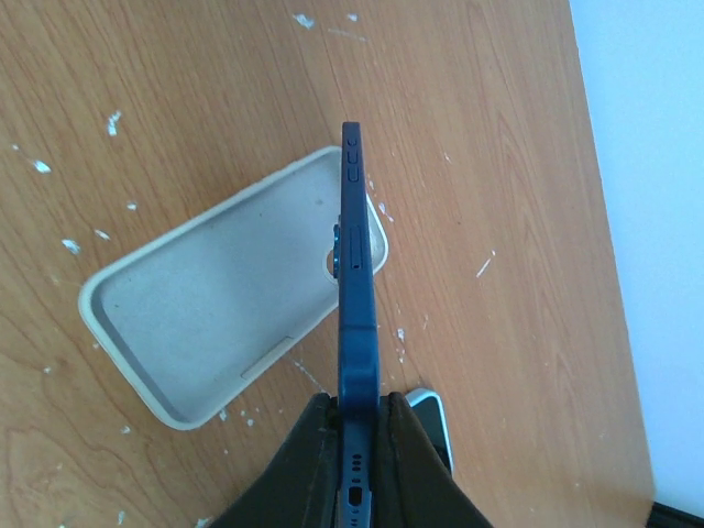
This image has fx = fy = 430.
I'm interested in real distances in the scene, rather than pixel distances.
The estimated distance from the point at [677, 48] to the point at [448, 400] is 42.1 cm.
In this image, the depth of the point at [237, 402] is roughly 20.5 cm.
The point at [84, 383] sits 16.4 cm from the camera.
